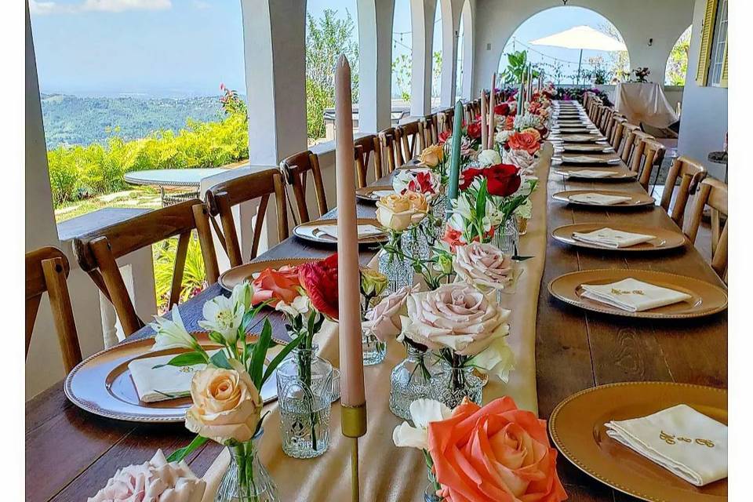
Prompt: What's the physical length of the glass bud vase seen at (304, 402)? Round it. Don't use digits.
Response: Fifteen centimetres.

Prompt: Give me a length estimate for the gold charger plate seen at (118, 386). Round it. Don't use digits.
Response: Thirty-three centimetres.

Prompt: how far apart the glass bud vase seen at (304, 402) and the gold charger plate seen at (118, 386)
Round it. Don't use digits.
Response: Thirty-seven centimetres.

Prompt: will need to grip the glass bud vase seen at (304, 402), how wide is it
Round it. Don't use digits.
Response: Seven centimetres.

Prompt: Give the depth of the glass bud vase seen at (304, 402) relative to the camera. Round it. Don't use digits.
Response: One hundred thirty-three centimetres.

